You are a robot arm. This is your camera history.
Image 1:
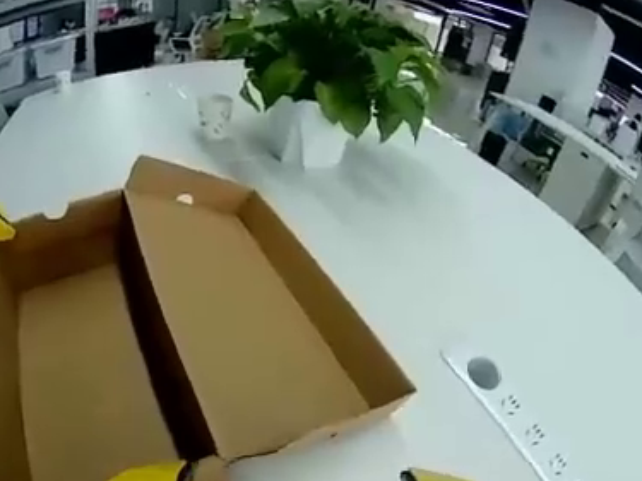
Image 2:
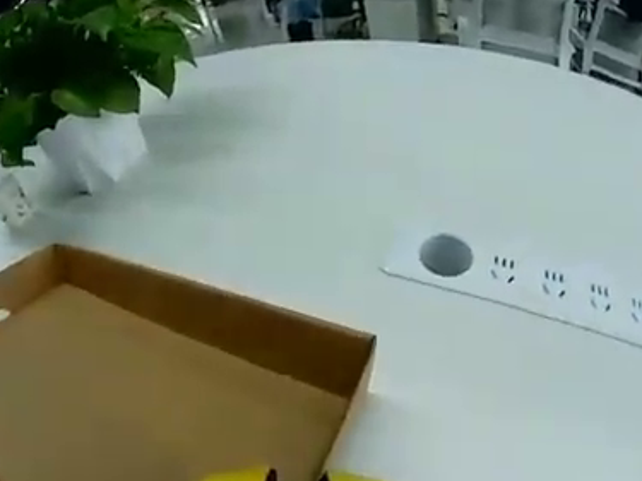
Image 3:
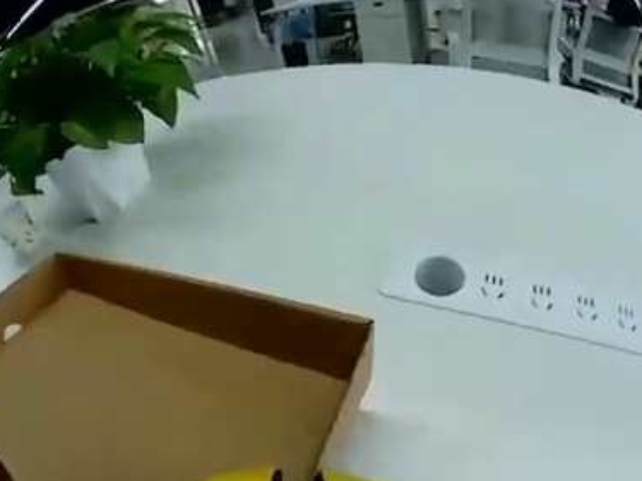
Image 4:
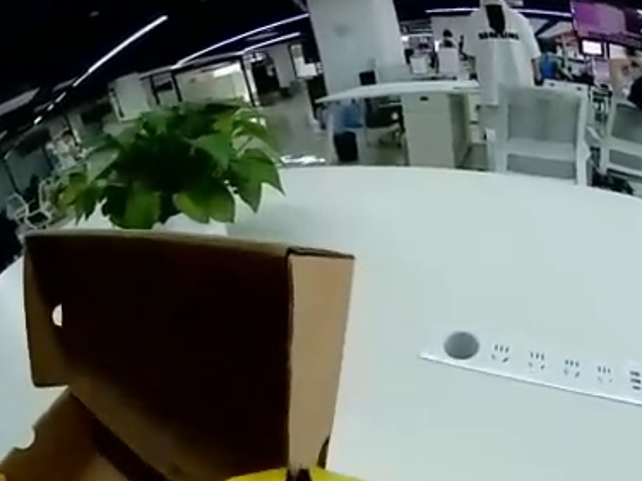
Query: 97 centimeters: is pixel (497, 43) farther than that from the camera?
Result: yes
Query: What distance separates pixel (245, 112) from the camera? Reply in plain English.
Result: The camera is 53.7 centimeters from pixel (245, 112).
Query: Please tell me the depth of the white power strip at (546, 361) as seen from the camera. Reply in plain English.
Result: The camera is 31.2 centimeters from the white power strip at (546, 361).
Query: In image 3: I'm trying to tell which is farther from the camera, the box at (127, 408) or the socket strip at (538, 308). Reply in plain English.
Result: The socket strip.
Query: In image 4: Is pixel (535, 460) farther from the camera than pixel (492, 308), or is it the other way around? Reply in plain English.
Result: It would be pixel (492, 308).
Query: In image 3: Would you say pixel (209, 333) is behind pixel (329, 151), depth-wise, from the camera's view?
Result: no
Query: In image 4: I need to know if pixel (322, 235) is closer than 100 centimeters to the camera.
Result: yes
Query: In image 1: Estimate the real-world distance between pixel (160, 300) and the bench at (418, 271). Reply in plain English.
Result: Roughly 32.2 centimeters.
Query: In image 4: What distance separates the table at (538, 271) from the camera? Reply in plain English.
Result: Looks like 45.0 centimeters.
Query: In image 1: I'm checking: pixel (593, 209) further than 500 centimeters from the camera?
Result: no
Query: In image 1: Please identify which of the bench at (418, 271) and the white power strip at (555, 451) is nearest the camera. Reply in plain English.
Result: Closer: the white power strip
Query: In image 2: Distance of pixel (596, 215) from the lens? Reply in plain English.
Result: I'd estimate 27.3 centimeters.
